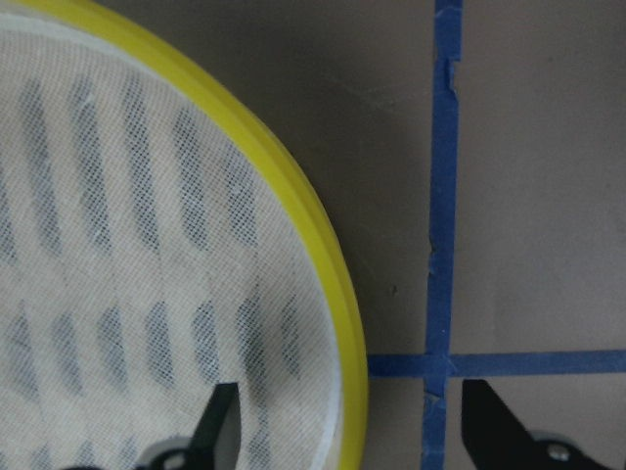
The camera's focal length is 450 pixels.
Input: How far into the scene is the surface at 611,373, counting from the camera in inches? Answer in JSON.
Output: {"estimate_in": 7.4}
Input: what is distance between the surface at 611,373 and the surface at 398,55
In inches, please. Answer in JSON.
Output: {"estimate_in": 6.2}
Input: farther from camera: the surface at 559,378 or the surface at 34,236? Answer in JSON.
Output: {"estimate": "surface at 559,378"}
